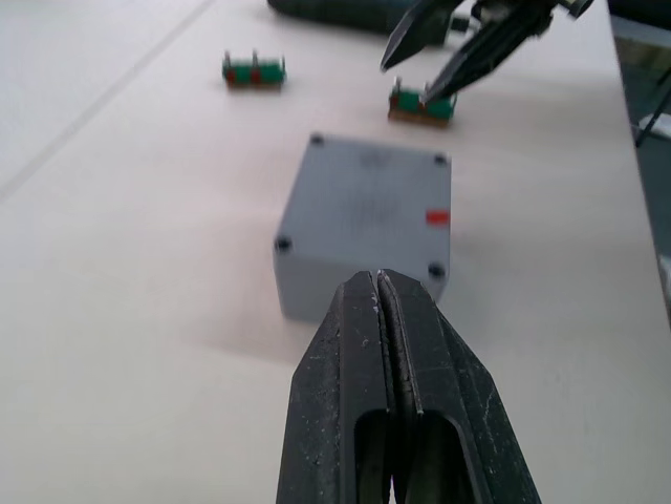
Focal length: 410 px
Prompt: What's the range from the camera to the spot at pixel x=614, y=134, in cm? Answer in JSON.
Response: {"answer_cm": 33.0}

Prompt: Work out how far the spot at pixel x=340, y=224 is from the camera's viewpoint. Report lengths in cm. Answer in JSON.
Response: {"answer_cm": 17.7}

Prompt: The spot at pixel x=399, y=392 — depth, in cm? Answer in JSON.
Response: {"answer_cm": 6.1}

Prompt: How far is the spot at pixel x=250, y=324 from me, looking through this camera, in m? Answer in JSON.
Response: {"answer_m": 0.202}

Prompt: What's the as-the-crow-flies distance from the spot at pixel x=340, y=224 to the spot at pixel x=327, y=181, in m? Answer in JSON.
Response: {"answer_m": 0.027}

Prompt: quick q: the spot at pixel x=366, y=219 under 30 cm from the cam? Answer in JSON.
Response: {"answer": true}

